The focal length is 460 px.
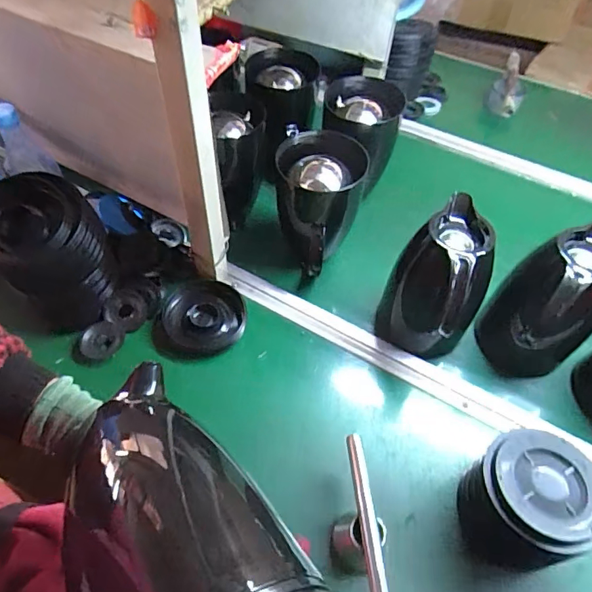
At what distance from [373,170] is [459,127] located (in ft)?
1.386

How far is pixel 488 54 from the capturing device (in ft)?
4.835

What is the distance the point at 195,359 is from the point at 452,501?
37.8 cm

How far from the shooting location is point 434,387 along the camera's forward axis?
647 millimetres

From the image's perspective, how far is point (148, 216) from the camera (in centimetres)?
76.4

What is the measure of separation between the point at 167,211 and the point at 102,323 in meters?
0.207

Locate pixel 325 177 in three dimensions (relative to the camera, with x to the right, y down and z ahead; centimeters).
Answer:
(4.1, -16.8, 66.1)

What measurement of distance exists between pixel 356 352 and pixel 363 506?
228 millimetres

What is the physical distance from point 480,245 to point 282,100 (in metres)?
0.402

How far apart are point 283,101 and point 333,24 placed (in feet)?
1.063

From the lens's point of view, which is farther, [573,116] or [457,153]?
[573,116]

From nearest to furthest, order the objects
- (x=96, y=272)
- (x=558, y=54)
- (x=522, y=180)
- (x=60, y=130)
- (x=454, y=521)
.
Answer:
1. (x=454, y=521)
2. (x=96, y=272)
3. (x=60, y=130)
4. (x=522, y=180)
5. (x=558, y=54)

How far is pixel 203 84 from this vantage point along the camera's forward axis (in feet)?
1.643

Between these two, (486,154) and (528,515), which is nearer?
(528,515)

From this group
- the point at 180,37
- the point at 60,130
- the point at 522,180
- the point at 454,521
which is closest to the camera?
the point at 180,37

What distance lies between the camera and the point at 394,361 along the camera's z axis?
66.3 cm

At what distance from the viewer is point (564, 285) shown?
532 millimetres

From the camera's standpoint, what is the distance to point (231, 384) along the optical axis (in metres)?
0.635

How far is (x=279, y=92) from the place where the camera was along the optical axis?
2.440 feet

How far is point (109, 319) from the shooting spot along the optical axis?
0.660 meters

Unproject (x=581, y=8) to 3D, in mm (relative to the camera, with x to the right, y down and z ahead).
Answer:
(793, -800, 1333)

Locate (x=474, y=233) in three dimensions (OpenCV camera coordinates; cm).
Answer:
(21.5, -7.4, 56.8)

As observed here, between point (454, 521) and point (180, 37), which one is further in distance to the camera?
point (454, 521)
